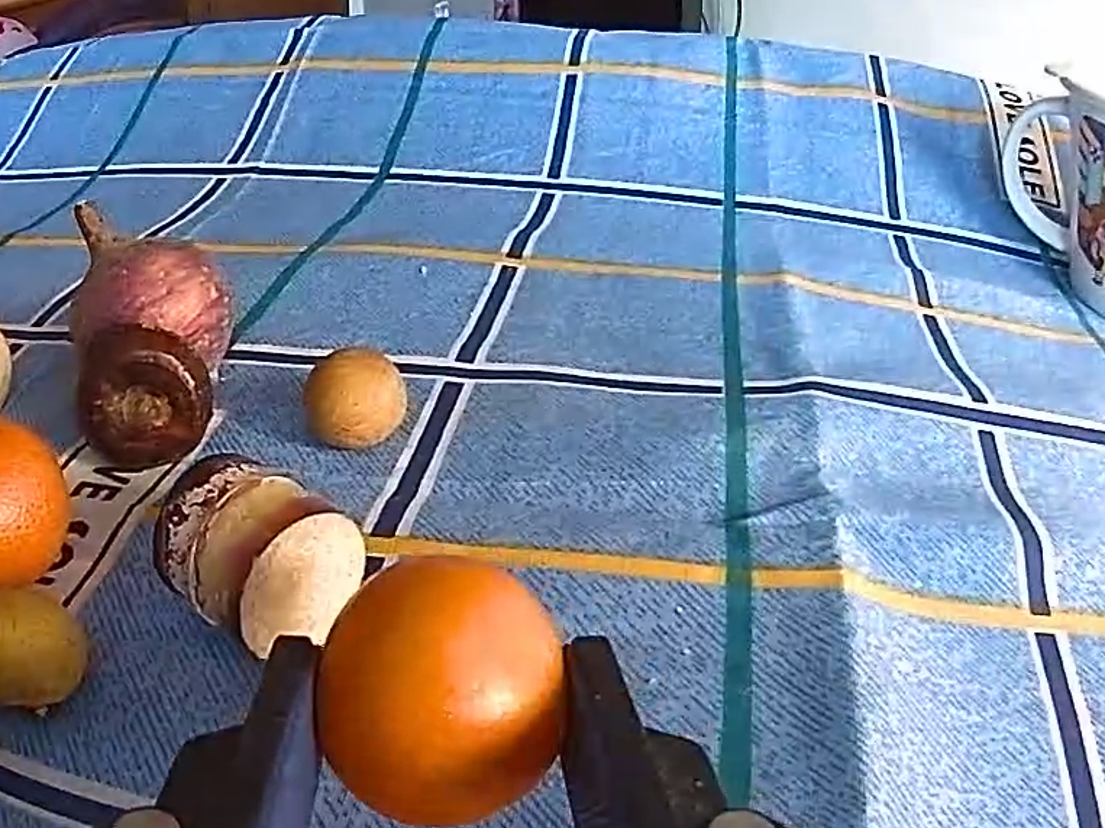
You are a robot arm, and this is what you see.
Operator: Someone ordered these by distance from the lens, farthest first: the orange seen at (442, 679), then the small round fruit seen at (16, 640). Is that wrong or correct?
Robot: wrong
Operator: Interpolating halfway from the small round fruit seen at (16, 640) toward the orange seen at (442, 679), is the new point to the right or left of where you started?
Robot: right
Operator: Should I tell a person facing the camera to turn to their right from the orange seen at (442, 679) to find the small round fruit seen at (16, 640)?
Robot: yes
